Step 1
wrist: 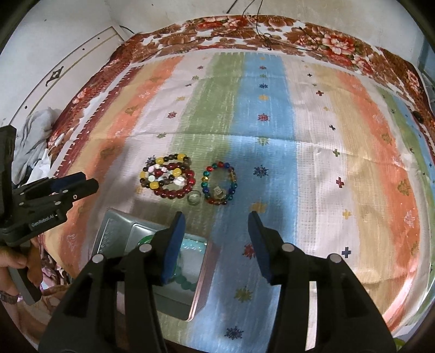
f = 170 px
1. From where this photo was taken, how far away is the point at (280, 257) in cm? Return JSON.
{"estimate_cm": 7.2}
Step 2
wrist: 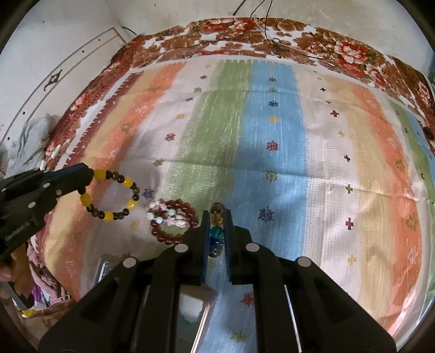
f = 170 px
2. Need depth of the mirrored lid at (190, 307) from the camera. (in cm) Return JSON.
{"estimate_cm": 16.6}
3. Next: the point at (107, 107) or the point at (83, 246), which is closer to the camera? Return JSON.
{"estimate": "point at (83, 246)"}
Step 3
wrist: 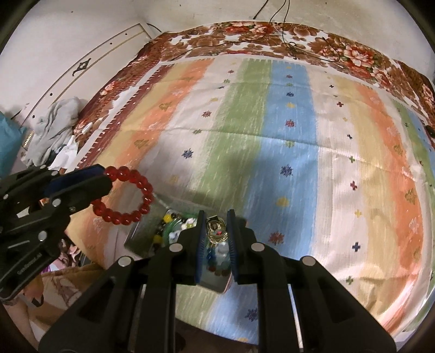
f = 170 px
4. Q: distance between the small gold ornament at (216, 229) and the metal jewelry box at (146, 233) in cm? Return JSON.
{"estimate_cm": 15.8}
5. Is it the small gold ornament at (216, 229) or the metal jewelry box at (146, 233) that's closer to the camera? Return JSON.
{"estimate": "small gold ornament"}
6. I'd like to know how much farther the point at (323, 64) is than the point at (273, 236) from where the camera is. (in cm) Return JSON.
{"estimate_cm": 22.2}
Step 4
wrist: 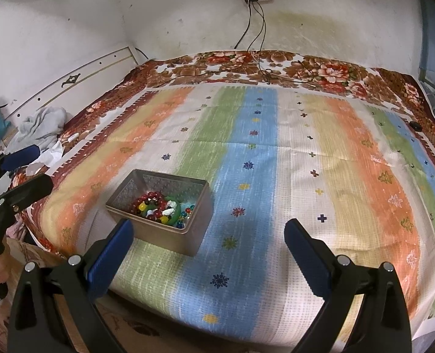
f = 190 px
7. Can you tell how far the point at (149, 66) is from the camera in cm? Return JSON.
{"estimate_cm": 103.1}
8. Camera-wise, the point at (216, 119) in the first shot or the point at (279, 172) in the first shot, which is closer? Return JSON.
{"estimate": "point at (279, 172) in the first shot"}
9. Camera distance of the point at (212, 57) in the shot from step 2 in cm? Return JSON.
{"estimate_cm": 46.4}
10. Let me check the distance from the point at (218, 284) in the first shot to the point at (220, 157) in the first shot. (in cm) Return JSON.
{"estimate_cm": 19.1}
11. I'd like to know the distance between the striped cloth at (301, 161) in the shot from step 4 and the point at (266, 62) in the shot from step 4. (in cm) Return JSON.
{"estimate_cm": 77.4}
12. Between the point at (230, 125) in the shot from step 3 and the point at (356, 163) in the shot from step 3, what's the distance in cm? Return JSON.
{"estimate_cm": 27.9}
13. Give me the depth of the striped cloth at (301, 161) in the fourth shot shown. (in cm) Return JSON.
{"estimate_cm": 37.1}
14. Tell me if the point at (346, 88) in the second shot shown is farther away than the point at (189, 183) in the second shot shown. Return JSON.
{"estimate": true}
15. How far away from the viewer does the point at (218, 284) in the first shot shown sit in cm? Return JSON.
{"estimate_cm": 17.8}
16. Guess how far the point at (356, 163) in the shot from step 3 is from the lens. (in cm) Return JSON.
{"estimate_cm": 24.8}
